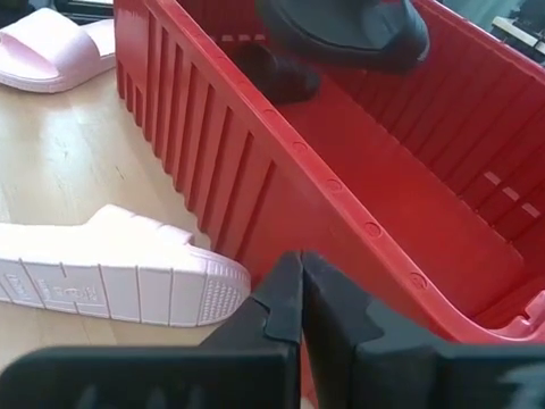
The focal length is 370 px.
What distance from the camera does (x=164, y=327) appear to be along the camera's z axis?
12.62 inches

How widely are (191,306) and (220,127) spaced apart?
0.144m

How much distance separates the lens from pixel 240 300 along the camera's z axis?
0.295m

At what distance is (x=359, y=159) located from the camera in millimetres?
578

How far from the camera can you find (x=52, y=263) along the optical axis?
244mm

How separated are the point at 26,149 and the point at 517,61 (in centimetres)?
60.3

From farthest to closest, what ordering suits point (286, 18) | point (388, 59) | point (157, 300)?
point (388, 59) > point (286, 18) > point (157, 300)

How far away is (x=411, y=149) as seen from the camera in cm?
61.8

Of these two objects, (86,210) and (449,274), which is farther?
(449,274)

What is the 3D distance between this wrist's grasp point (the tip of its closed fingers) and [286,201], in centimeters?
13.2

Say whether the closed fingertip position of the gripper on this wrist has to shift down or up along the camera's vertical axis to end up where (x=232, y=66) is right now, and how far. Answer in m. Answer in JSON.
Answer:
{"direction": "up", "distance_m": 0.115}

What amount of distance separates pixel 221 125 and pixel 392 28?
24.5cm

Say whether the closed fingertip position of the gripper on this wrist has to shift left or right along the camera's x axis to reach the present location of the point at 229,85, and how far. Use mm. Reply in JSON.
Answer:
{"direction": "left", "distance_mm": 39}

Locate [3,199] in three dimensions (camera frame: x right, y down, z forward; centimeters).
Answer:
(-26.3, -0.5, 35.6)

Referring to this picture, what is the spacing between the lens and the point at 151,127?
452mm

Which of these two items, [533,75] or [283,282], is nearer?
[283,282]

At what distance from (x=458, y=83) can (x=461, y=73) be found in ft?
0.048

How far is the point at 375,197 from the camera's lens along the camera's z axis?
20.91 inches

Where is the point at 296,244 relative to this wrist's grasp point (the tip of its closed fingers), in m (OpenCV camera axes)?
(0.005, 0.008, 0.133)

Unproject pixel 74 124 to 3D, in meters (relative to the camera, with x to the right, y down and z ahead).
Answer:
(-0.249, -0.101, 0.457)

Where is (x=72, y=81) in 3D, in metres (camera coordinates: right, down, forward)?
(-0.274, -0.168, 0.496)

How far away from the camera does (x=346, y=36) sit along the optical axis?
38.2cm

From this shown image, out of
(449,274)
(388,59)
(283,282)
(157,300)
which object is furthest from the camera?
(449,274)

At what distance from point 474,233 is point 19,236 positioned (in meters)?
0.544

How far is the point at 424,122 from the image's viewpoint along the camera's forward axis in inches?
23.11

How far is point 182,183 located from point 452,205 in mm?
407

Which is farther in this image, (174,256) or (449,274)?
(449,274)
